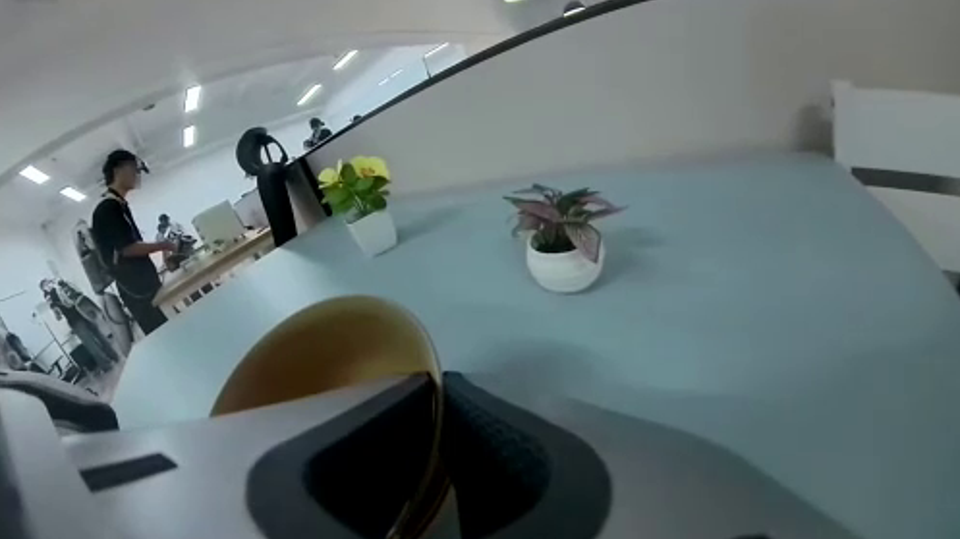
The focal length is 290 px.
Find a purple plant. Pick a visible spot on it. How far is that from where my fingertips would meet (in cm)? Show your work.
Where the fingertips would meet: pixel (424, 368), depth ≈ 10.7 cm
Purple plant: pixel (559, 221), depth ≈ 20.0 cm
Forward = object depth - fingertip depth = 20.0 - 10.7 = 9.3 cm
Right of the fingertips ≈ 9.1 cm
Down from the fingertips ≈ -6.1 cm
Distance = sqrt(forward^2 + right^2 + down^2) = sqrt(9.3^2 + 9.1^2 + (-6.1)^2) = 14.4 cm
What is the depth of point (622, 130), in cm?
41.4
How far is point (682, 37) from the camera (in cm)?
29.4
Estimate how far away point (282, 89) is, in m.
4.367
